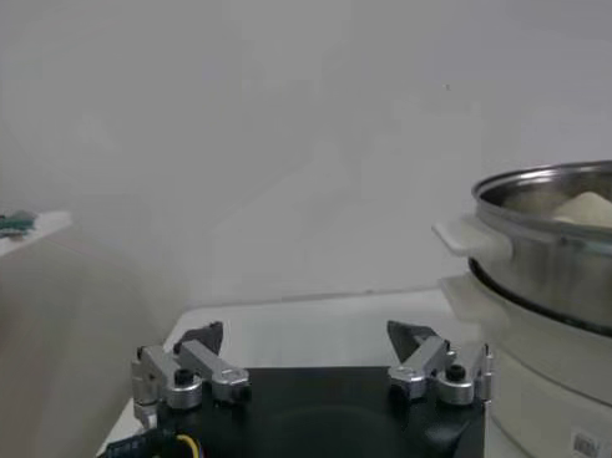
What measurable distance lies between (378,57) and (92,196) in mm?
501

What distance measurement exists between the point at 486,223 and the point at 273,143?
0.375 metres

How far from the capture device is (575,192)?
0.468 m

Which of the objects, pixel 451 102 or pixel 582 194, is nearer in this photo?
pixel 582 194

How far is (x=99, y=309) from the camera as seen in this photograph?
0.721 metres

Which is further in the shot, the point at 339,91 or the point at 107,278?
the point at 107,278

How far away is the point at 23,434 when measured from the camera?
2.625 ft

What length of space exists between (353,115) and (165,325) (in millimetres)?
489

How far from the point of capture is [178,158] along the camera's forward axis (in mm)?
646

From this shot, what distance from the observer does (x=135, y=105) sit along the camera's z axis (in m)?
0.621

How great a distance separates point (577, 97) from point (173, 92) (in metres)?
0.599

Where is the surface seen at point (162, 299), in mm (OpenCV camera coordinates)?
(-256, 125, 718)

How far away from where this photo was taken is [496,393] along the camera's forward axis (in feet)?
1.233

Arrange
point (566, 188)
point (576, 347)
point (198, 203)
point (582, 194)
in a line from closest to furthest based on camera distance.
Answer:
point (576, 347) → point (582, 194) → point (566, 188) → point (198, 203)

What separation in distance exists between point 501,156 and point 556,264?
1.335ft

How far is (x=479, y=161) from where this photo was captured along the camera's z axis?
0.651 meters

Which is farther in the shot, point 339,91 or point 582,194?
point 339,91

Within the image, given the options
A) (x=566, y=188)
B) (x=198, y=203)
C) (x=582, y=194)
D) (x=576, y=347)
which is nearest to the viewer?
(x=576, y=347)

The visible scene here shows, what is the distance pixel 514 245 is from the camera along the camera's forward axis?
0.319m

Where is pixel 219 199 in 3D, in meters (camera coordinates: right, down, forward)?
(-0.141, -0.048, 0.666)

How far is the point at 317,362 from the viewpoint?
20.66 inches

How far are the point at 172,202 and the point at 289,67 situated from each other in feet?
0.923

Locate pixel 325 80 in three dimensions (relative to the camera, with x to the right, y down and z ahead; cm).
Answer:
(2.8, -22.0, 61.4)
